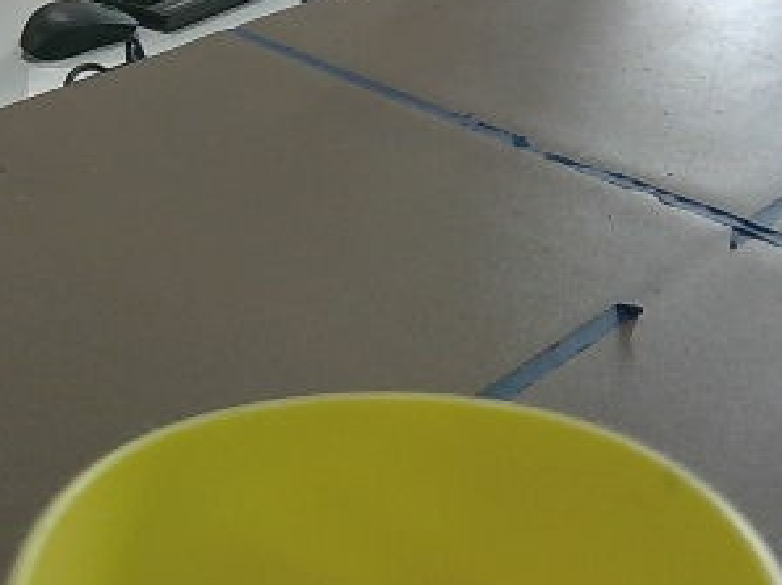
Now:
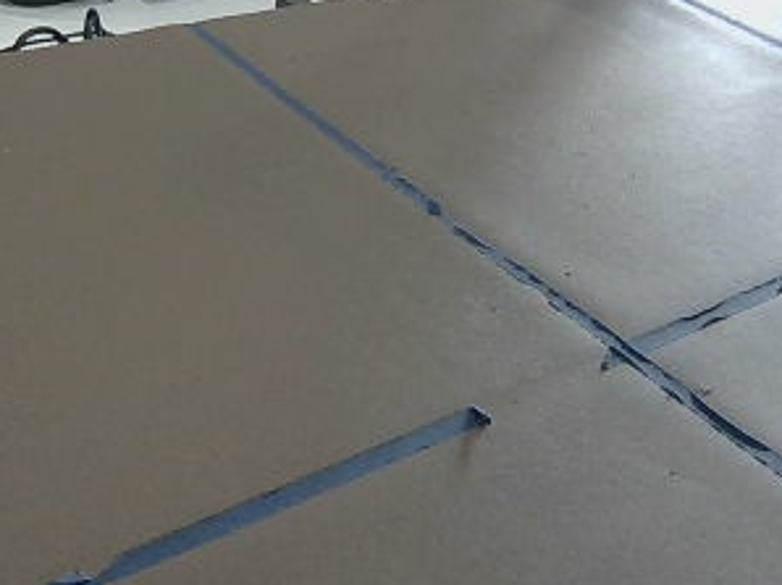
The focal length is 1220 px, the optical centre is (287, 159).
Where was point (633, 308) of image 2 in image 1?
[743, 190]
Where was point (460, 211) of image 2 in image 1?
[546, 139]
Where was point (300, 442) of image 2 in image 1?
[462, 365]
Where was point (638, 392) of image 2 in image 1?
[774, 260]
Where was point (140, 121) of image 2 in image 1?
[212, 121]
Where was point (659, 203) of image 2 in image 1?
[736, 96]
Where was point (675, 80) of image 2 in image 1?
out of view
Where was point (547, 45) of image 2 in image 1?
out of view
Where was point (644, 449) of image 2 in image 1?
out of view
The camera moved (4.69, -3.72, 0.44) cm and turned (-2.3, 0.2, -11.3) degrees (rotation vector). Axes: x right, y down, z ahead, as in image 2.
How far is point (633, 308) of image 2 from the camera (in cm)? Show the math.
Same point in image 1: (743, 190)
Lens distortion: small
With the camera's turn undone = (743, 190) rotated by (2.3, -0.2, 11.3) degrees = (727, 229)
Parallax in x = 727 - 633 = 94 px
Pixels from centre = 727 - 287 = 440 px
Depth = (focal length * move right - pixels from centre * move ahead) / parallax = (1220 * 4.69 - 440 * 0.44) / 94 = (5721.8 - 193.6) / 94 = 5528.2 / 94 = 58.8 cm
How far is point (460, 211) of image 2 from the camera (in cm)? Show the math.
Same point in image 1: (546, 139)
Lens distortion: small
With the camera's turn undone = (546, 139) rotated by (2.3, -0.2, 11.3) degrees = (545, 141)
Parallax in x = 545 - 460 = 85 px
Pixels from centre = 545 - 287 = 258 px
Depth = (focal length * move right - pixels from centre * move ahead) / parallax = (1220 * 4.69 - 258 * 0.44) / 85 = (5721.8 - 113.52) / 85 = 5608.28 / 85 = 66.0 cm
